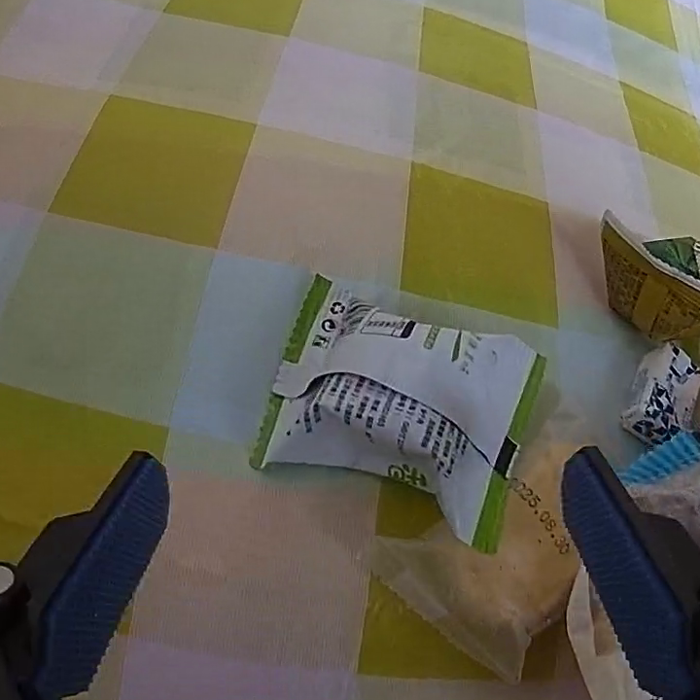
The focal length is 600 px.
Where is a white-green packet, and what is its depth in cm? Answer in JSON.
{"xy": [373, 392], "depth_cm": 13.6}
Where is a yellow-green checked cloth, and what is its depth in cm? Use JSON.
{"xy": [60, 10], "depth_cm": 20.2}
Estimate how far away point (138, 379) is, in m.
0.150
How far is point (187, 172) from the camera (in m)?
0.186
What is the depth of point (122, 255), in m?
0.166
